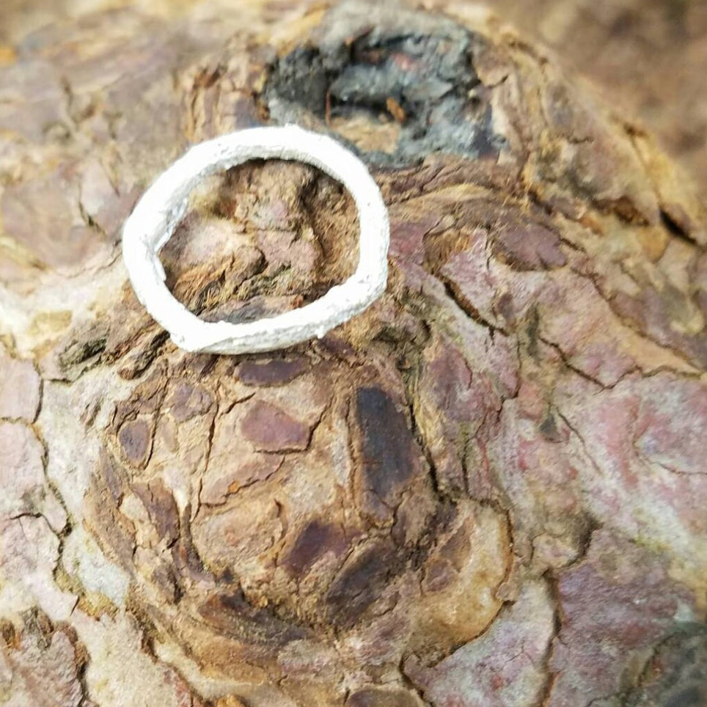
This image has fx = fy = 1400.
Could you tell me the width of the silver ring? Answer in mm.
roughly 21 mm
